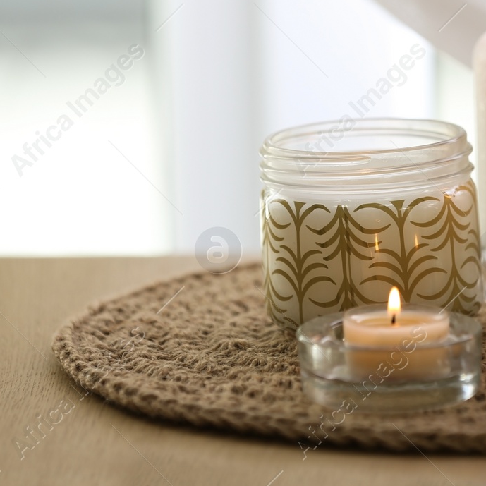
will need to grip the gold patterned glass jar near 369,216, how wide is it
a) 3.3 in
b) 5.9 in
a
